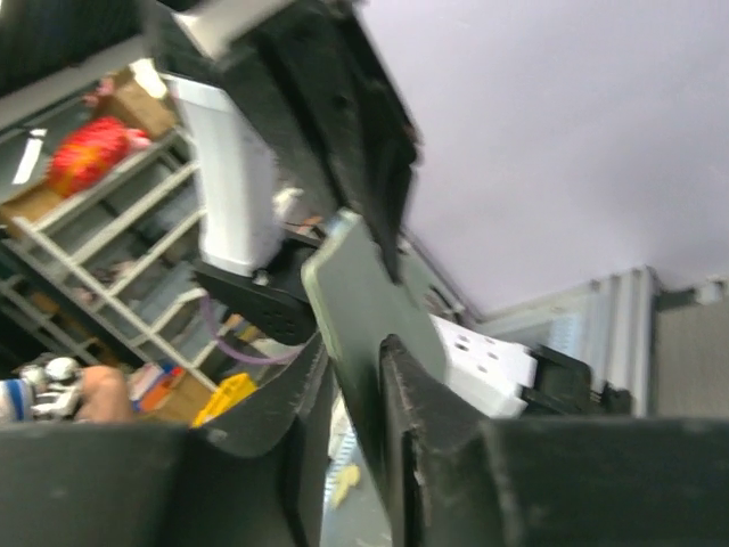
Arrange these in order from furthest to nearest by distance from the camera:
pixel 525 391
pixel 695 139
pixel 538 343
pixel 538 343, pixel 695 139, pixel 525 391

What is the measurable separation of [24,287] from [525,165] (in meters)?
4.191

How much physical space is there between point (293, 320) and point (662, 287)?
53.1cm

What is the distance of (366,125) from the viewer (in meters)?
0.229

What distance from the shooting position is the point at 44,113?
3.845 meters

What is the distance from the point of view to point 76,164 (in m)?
3.422

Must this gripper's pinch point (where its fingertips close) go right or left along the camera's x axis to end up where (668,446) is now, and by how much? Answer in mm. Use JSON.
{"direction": "right", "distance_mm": 24}

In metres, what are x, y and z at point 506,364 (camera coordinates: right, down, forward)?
(0.129, 0.082, 0.446)

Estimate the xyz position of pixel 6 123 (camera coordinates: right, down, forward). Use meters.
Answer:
(-2.640, -1.104, 3.607)

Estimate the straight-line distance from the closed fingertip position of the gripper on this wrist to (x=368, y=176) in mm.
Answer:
97

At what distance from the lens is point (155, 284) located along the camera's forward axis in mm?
3803

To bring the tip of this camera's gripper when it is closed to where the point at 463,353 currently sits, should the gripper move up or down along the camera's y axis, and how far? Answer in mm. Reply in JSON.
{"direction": "down", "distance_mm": 53}

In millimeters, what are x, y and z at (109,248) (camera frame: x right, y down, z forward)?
(-1938, -186, 3737)

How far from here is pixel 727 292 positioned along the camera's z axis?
57.9cm

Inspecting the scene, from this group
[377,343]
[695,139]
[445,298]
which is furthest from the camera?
[445,298]

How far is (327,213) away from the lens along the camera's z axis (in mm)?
228

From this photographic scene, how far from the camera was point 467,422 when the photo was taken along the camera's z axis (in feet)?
0.260

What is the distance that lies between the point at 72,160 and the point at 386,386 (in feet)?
13.047

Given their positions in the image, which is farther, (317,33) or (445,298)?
(445,298)

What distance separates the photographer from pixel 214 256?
1.481 ft

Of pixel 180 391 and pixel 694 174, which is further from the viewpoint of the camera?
pixel 180 391

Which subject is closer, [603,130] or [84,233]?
[603,130]

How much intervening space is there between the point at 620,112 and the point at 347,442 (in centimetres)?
63.7

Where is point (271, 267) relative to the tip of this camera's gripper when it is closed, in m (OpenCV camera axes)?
(-0.082, -0.026, 0.305)

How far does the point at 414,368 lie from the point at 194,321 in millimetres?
3948

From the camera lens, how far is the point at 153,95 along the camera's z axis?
157.95 inches

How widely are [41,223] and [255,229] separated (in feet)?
11.765
